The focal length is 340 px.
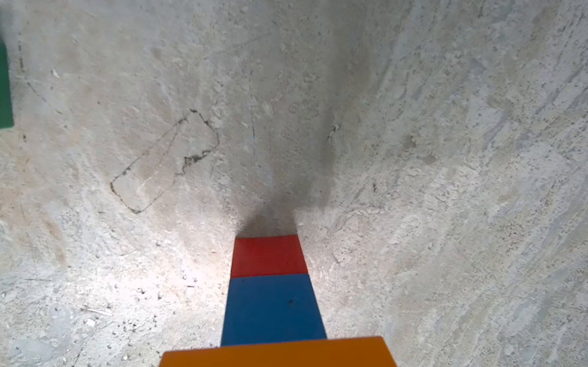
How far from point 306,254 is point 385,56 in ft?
0.309

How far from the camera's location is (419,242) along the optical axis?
18.1 cm

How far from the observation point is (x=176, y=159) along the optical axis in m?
0.156

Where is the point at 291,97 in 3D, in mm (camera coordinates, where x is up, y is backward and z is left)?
(36, -156, 2)

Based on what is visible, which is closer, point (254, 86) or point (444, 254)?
point (254, 86)

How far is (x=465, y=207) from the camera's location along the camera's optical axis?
0.590ft

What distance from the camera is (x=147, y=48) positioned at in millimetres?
144

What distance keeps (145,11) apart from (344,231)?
0.128m

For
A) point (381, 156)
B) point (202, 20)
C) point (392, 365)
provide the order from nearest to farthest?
point (392, 365), point (202, 20), point (381, 156)

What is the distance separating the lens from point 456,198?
0.178m

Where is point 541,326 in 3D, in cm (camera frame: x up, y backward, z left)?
(-7.9, -20.3, -14.5)

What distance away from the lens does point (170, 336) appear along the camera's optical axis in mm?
175

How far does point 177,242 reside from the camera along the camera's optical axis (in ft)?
0.538

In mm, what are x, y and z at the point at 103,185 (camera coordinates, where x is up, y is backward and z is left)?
(-1, -154, 89)

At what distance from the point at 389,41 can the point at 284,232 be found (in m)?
0.094

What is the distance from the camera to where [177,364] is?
82 mm

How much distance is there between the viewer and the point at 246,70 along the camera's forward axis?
0.497ft

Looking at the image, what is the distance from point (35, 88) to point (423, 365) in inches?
9.49

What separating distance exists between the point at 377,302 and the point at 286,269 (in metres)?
0.071

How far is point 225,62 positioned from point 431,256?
138 millimetres

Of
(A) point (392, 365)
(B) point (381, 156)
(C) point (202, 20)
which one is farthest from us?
(B) point (381, 156)

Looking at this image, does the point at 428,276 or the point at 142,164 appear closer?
the point at 142,164
